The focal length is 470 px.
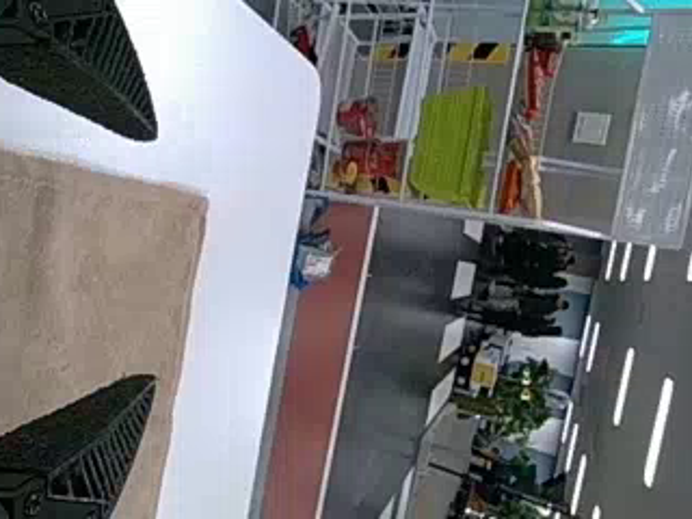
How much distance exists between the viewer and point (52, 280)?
0.298m

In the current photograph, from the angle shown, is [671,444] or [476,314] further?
[476,314]

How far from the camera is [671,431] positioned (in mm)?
5123

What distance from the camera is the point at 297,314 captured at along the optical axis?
2.407 meters

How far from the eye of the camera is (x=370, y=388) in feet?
12.659

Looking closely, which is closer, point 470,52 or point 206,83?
point 206,83

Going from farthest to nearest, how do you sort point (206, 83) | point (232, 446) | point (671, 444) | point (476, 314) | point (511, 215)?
point (476, 314), point (671, 444), point (511, 215), point (232, 446), point (206, 83)

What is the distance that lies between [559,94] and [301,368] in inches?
72.37

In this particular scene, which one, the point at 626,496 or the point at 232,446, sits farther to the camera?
the point at 626,496

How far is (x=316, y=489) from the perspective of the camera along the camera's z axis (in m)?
3.152

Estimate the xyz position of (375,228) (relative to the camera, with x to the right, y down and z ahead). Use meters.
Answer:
(0.201, -0.219, 3.274)

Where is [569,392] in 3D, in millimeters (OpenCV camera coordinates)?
(5359, 3192, 11223)

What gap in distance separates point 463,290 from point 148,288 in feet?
24.049

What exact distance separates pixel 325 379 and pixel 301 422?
312 mm

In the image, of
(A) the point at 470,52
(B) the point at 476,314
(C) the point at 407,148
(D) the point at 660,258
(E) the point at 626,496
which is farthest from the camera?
(B) the point at 476,314

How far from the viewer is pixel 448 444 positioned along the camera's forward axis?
8.085 m

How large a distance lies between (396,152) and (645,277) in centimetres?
786.5

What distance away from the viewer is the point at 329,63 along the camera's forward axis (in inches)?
77.46

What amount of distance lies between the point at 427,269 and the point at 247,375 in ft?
14.705

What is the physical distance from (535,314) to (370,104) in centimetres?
943.0

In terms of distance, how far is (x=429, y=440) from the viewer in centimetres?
677.9

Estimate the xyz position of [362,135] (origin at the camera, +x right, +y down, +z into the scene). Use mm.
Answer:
(53, -410, 1543)

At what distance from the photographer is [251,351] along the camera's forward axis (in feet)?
1.753
